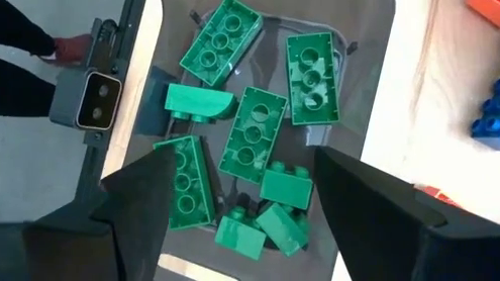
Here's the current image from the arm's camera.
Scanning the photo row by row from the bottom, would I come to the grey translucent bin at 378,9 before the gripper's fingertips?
no
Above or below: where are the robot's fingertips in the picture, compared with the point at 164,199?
above
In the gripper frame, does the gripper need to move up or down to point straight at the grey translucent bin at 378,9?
up
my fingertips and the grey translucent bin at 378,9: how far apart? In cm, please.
13.1cm
